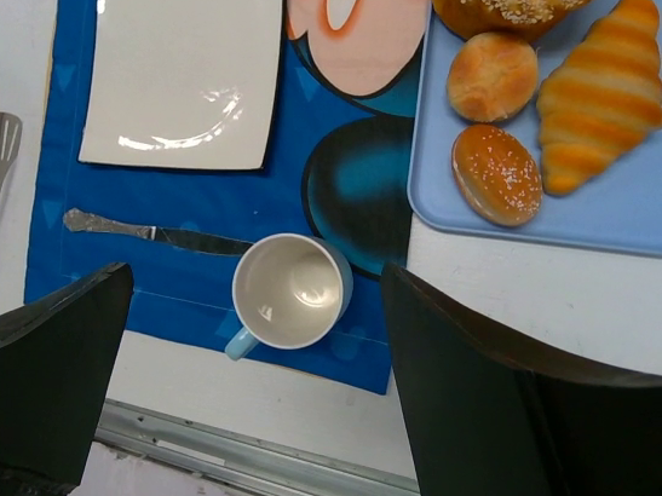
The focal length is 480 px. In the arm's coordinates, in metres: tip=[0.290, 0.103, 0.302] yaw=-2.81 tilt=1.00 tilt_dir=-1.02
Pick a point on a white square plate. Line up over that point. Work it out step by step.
White square plate: at (190, 41)
Spot straight below the gripper: (373, 264)
Error right in the image: about -0.174 m
Error up in the image: about 0.220 m
Image right, in the arm's axes = (cos(yaw), sin(yaw)) = (cos(-2.81), sin(-2.81)) = (-0.946, -0.326)
Image up, in the arm's axes = (-sin(yaw), cos(yaw)) = (0.326, -0.946)
Move = error right * image right + error up * image up = -0.174 * (-0.946, -0.326) + 0.220 * (0.326, -0.946) = (0.236, -0.151) m
Target = tip + move = (0.290, 0.103) + (0.236, -0.151) = (0.526, -0.048) m
Distance to move = sqrt(0.236^2 + (-0.151)^2) = 0.280 m
Lined up before the move (within 0.02 m)? 0.280 >= 0.02, so no
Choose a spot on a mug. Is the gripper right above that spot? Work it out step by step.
Mug: at (292, 283)
Spot straight below the gripper: (373, 264)
Error right in the image: about -0.068 m
Error up in the image: about -0.018 m
Image right, in the arm's axes = (cos(yaw), sin(yaw)) = (cos(-2.81), sin(-2.81)) = (-0.946, -0.326)
Image up, in the arm's axes = (-sin(yaw), cos(yaw)) = (0.326, -0.946)
Move = error right * image right + error up * image up = -0.068 * (-0.946, -0.326) + (-0.018) * (0.326, -0.946) = (0.058, 0.039) m
Target = tip + move = (0.290, 0.103) + (0.058, 0.039) = (0.348, 0.142) m
Distance to move = sqrt(0.058^2 + 0.039^2) = 0.070 m
Lined up (within 0.02 m)? 0.070 >= 0.02, so no
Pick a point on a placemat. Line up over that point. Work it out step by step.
Placemat: at (332, 178)
Spot straight below the gripper: (373, 264)
Error right in the image: about -0.036 m
Error up in the image: about 0.078 m
Image right, in the arm's axes = (cos(yaw), sin(yaw)) = (cos(-2.81), sin(-2.81)) = (-0.946, -0.326)
Image up, in the arm's axes = (-sin(yaw), cos(yaw)) = (0.326, -0.946)
Move = error right * image right + error up * image up = -0.036 * (-0.946, -0.326) + 0.078 * (0.326, -0.946) = (0.059, -0.062) m
Target = tip + move = (0.290, 0.103) + (0.059, -0.062) = (0.349, 0.041) m
Distance to move = sqrt(0.059^2 + (-0.062)^2) = 0.086 m
Lined up before the move (within 0.02 m)? 0.086 >= 0.02, so no
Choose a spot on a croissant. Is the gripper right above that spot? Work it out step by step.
Croissant: at (598, 104)
Spot straight below the gripper: (373, 264)
Error right in the image: about 0.164 m
Error up in the image: about 0.114 m
Image right, in the arm's axes = (cos(yaw), sin(yaw)) = (cos(-2.81), sin(-2.81)) = (-0.946, -0.326)
Image up, in the arm's axes = (-sin(yaw), cos(yaw)) = (0.326, -0.946)
Move = error right * image right + error up * image up = 0.164 * (-0.946, -0.326) + 0.114 * (0.326, -0.946) = (-0.118, -0.161) m
Target = tip + move = (0.290, 0.103) + (-0.118, -0.161) = (0.172, -0.058) m
Distance to move = sqrt((-0.118)^2 + (-0.161)^2) = 0.200 m
Lined up (within 0.02 m)? 0.200 >= 0.02, so no
